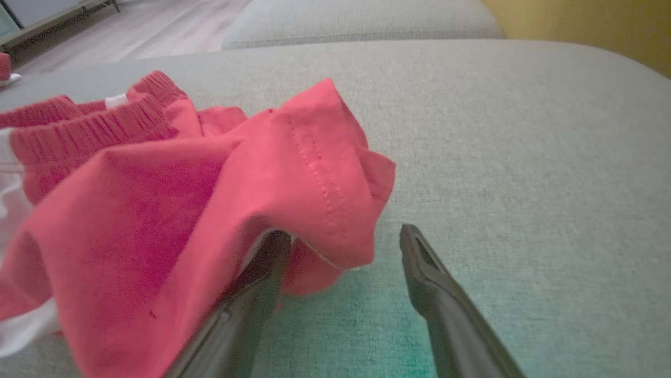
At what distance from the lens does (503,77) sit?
254 mm

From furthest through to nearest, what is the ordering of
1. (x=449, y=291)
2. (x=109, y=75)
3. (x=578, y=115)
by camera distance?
1. (x=109, y=75)
2. (x=578, y=115)
3. (x=449, y=291)

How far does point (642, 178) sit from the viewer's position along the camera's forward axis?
0.16 meters

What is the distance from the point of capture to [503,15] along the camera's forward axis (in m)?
0.54

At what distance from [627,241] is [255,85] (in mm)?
288

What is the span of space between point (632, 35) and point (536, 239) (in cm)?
51.9

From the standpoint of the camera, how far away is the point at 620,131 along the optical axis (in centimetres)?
19.4

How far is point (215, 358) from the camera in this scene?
2.28 inches

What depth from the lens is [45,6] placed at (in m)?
1.80

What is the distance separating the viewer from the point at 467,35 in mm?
493

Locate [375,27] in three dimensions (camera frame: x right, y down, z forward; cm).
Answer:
(7.0, -28.5, 50.2)

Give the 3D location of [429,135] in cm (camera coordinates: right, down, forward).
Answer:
(6.7, -3.8, 19.6)

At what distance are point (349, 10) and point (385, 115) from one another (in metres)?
0.41

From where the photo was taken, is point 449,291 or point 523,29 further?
point 523,29

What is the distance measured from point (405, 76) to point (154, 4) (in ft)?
10.40

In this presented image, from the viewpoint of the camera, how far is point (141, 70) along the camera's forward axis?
32.2 cm

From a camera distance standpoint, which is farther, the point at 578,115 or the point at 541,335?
the point at 578,115

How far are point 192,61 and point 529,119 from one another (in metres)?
0.35

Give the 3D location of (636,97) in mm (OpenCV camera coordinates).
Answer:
(268, -82, 232)

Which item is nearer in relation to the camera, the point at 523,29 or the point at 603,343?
the point at 603,343

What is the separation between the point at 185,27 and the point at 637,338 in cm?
236.5

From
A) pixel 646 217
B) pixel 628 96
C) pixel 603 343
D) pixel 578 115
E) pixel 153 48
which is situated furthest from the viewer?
pixel 153 48

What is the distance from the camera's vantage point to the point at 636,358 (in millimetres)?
99
